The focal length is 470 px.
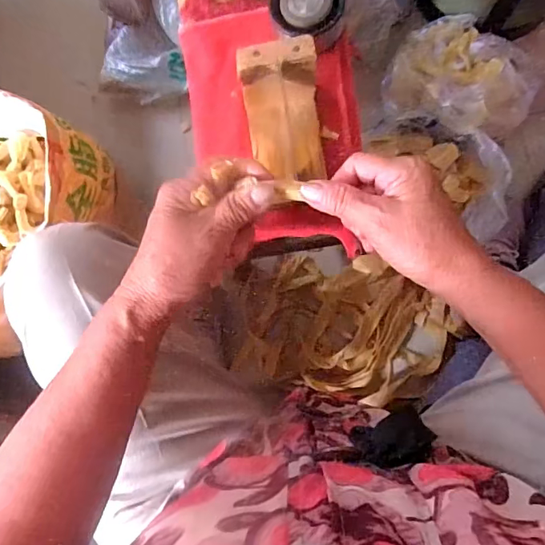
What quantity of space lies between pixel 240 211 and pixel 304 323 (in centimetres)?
50.9

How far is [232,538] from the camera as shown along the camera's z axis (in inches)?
8.29

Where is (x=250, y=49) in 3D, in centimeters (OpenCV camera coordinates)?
(-1.6, -16.3, 34.1)

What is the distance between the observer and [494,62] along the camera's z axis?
0.757m

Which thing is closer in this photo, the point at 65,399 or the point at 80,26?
the point at 65,399

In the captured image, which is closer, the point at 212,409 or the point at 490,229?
the point at 212,409

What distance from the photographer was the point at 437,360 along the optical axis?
31.21 inches

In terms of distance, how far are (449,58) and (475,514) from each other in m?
0.724

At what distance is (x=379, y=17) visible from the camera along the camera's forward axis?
2.472 feet

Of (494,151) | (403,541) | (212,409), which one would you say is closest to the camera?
(403,541)

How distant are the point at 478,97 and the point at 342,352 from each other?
450 millimetres

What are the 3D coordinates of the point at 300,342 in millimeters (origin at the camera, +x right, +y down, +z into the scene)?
(49, 120, 801)

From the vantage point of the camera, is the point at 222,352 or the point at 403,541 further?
the point at 222,352

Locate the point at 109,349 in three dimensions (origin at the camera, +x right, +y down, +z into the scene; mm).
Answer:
(-105, 50, 301)

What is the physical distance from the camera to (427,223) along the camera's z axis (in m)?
0.286

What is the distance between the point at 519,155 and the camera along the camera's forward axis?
2.752ft

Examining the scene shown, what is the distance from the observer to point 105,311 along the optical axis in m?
0.307

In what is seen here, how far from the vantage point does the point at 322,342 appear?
79.6cm

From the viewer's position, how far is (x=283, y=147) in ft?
1.313

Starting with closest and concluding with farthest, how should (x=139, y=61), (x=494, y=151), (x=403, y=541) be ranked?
1. (x=403, y=541)
2. (x=494, y=151)
3. (x=139, y=61)

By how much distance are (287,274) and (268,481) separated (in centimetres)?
56.1

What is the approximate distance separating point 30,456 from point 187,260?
5.99 inches

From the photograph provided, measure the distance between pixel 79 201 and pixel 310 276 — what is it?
41.4cm
